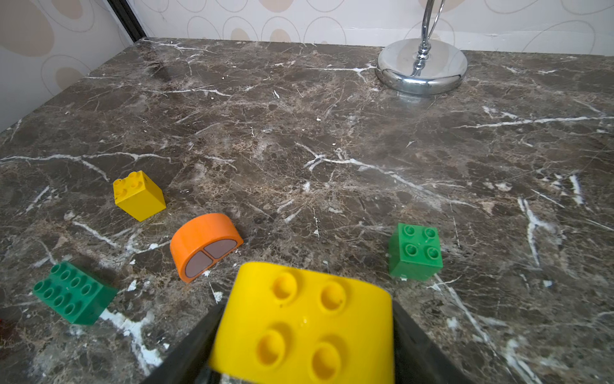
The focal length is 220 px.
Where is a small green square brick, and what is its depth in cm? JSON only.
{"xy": [414, 250], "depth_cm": 17.1}
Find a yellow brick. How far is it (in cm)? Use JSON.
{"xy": [139, 197], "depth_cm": 23.6}
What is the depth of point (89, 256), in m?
0.238
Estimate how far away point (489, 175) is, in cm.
25.1
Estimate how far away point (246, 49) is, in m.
0.492
